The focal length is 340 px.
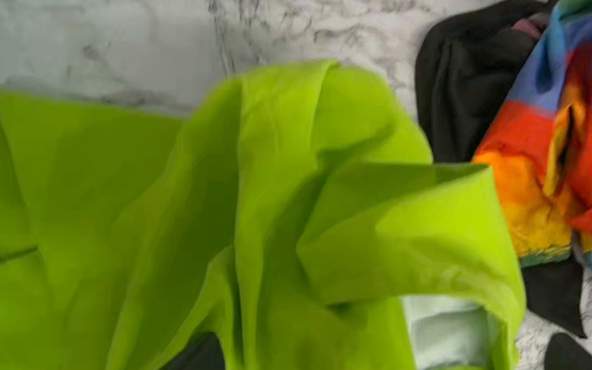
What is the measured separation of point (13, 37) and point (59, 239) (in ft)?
0.48

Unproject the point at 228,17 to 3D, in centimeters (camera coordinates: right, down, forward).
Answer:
(-5.8, -14.4, 32.4)

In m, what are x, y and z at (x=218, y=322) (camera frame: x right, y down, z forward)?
(-0.028, 0.051, 0.151)

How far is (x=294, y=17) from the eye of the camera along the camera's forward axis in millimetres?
336

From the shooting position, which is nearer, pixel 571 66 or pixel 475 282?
pixel 475 282

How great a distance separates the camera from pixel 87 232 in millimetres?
254

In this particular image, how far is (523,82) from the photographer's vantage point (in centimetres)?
25.8

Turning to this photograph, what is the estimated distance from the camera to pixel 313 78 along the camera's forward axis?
6.96 inches

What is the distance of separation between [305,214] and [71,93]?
21.6cm

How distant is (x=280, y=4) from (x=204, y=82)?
0.11 meters

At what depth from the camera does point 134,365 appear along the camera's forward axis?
0.593 feet

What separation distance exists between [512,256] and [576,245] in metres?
0.21

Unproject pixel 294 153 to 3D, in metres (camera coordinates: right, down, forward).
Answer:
(0.001, -0.014, 0.166)

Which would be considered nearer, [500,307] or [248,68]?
[500,307]

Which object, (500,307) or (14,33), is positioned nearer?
(500,307)

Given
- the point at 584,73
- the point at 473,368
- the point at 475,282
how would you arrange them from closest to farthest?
1. the point at 475,282
2. the point at 473,368
3. the point at 584,73

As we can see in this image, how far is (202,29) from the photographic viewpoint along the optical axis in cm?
31.7

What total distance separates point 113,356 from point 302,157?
0.12 metres

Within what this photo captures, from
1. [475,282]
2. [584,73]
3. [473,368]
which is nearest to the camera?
[475,282]

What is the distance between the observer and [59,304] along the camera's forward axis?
0.24 metres

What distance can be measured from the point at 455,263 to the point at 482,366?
64 mm

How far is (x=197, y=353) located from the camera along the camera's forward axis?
0.10 m

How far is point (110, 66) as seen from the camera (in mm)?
296
